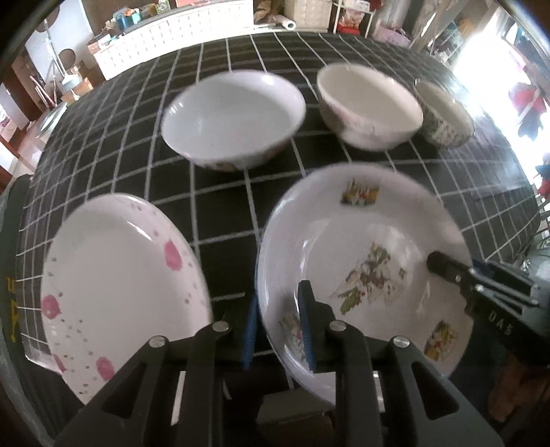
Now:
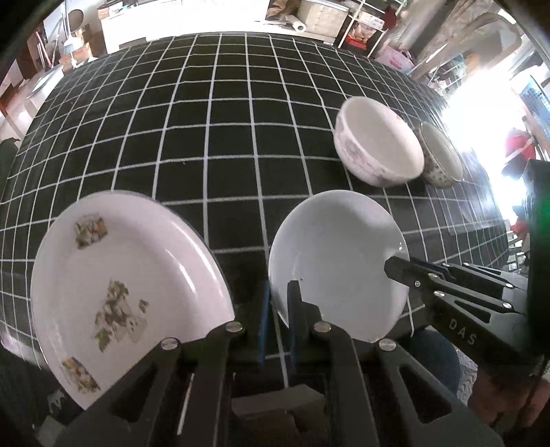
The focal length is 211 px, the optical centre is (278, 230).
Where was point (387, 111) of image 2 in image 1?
[372, 72]
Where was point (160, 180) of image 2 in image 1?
[152, 183]
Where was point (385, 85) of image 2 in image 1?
[377, 58]
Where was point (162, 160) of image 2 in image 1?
[152, 164]
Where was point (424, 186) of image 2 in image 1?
[436, 151]
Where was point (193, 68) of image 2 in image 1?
[178, 78]
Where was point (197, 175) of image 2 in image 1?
[185, 171]
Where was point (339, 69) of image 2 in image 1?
[325, 50]
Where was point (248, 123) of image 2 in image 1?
hidden
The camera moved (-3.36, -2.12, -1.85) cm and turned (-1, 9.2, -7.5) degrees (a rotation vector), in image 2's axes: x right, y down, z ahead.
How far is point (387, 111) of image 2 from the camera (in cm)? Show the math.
Same point in image 1: (372, 72)
Lens distortion: too large to triangulate
Depth by eye ≈ 20.2 cm
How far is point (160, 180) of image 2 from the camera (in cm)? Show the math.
Same point in image 1: (152, 183)
Lens distortion: too large to triangulate
Depth by eye ≈ 17.9 cm
